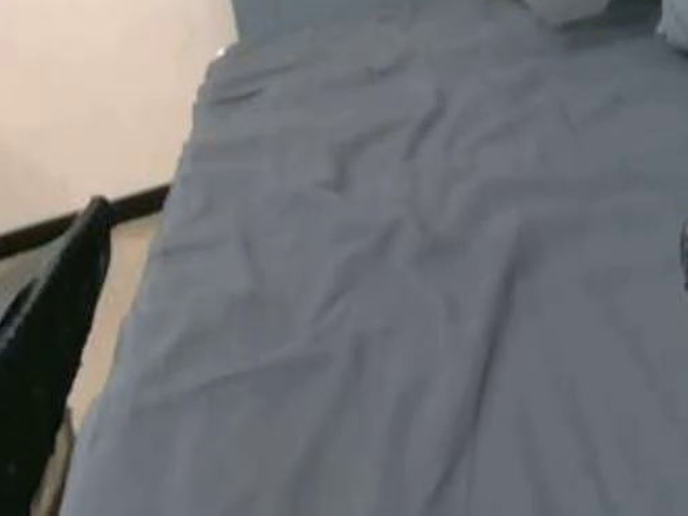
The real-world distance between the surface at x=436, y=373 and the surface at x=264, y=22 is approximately 1.17 m.
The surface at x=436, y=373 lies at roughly 0.32 m from the camera.
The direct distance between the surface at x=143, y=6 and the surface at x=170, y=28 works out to 0.07 m.
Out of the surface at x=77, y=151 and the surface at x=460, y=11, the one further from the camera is the surface at x=77, y=151.
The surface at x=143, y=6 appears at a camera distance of 1.48 m.
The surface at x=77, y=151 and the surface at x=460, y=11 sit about 0.98 m from each other.
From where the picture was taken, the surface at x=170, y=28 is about 1.50 m away.
